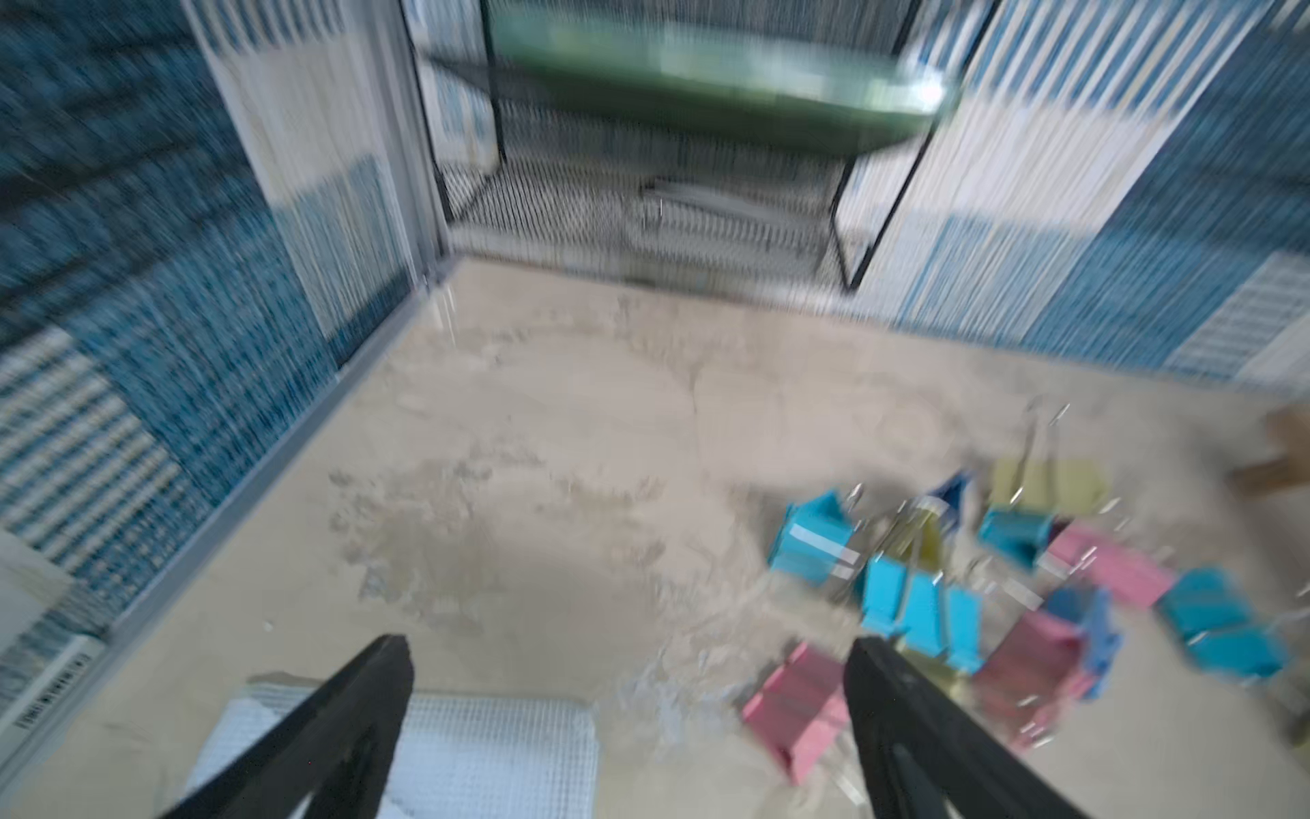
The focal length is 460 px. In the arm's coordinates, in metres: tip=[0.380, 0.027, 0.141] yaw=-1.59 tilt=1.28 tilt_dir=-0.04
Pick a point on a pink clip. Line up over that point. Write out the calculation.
Pink clip: at (802, 703)
Spot straight below the gripper: (613, 783)
Error right in the picture ≈ 0.086 m
Error up in the picture ≈ 0.026 m
Picture right, in the arm's axes = (cos(yaw), sin(yaw)) = (cos(-1.59), sin(-1.59)) = (-0.019, -1.000)
Picture up, in the arm's axes = (-sin(yaw), cos(yaw)) = (1.000, -0.019)
Move = error right × picture right + error up × picture up = 0.086 × (-0.019, -1.000) + 0.026 × (1.000, -0.019) = (0.024, -0.086) m
New position = tip + move = (0.380, 0.027) + (0.024, -0.086) = (0.404, -0.059) m
Length of the move = √(0.024² + (-0.086)²) = 0.089 m
Already lined up (within 0.02 m)? 0.089 ≥ 0.02, so no
